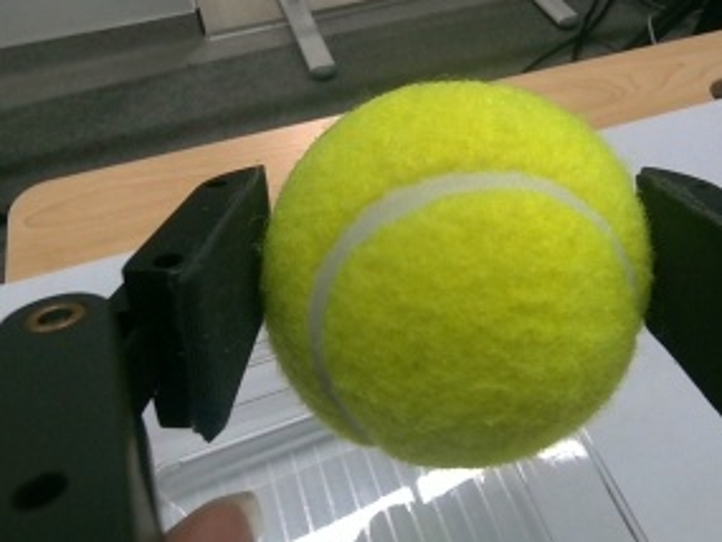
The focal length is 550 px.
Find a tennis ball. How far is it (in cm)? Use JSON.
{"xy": [457, 246], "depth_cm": 7.9}
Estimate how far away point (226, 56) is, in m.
1.611
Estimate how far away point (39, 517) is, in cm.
4.8
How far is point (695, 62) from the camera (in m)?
0.492
